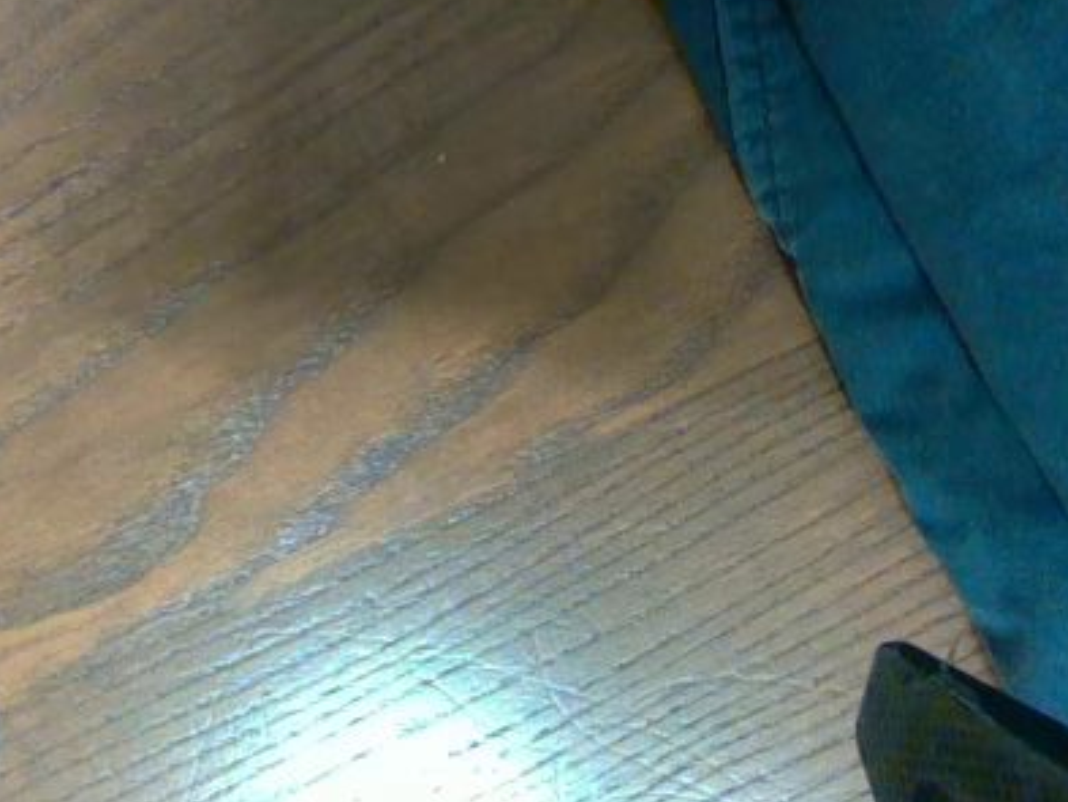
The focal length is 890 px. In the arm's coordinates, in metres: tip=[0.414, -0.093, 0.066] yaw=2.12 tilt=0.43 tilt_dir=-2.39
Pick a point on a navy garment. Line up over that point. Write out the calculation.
Navy garment: pixel (998, 85)
Spot straight below the gripper: (454, 576)
Error right in the picture ≈ 0.095 m
Error up in the picture ≈ 0.091 m
Picture right, in the arm's axes = (cos(yaw), sin(yaw)) = (cos(2.12), sin(2.12)) = (-0.522, 0.853)
Picture up, in the arm's axes = (-sin(yaw), cos(yaw)) = (-0.853, -0.522)
Move = error right × picture right + error up × picture up = 0.095 × (-0.522, 0.853) + 0.091 × (-0.853, -0.522) = (-0.127, 0.034) m
New position = tip + move = (0.414, -0.093) + (-0.127, 0.034) = (0.287, -0.059) m
Distance to move = √((-0.127)² + 0.034²) = 0.131 m
Lined up already (within 0.02 m)? 0.131 ≥ 0.02, so no
